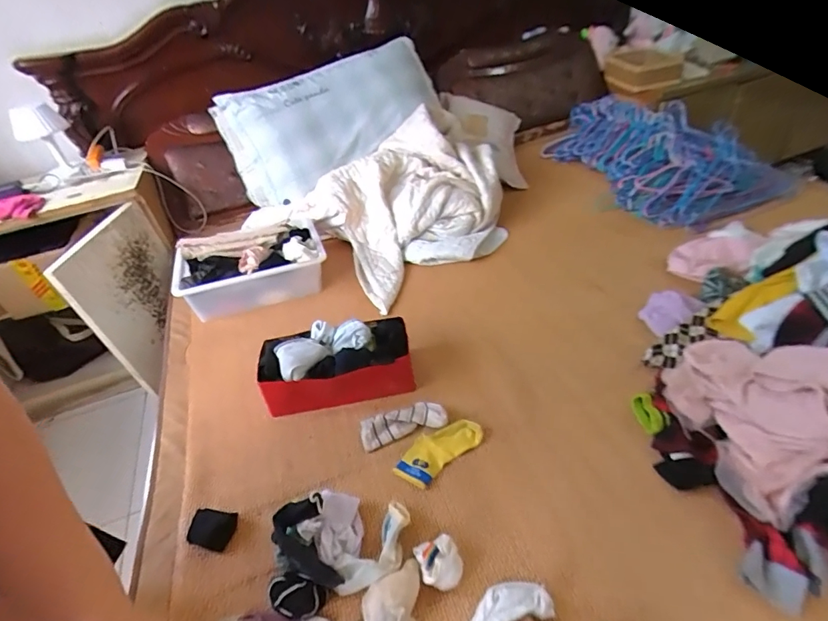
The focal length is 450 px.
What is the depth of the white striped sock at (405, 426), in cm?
79.6
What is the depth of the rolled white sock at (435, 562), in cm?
59.8
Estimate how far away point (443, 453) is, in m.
0.746
